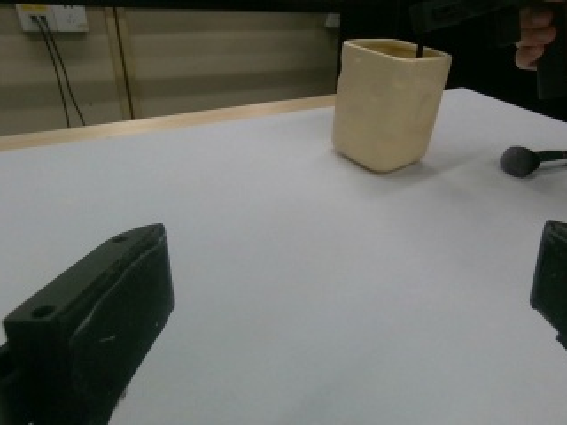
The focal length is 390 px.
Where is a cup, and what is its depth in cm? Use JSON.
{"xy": [390, 107], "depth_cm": 33.4}
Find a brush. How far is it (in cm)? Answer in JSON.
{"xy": [550, 160], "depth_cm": 41.1}
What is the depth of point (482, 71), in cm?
102.7
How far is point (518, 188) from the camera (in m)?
0.38
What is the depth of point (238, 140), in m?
0.41
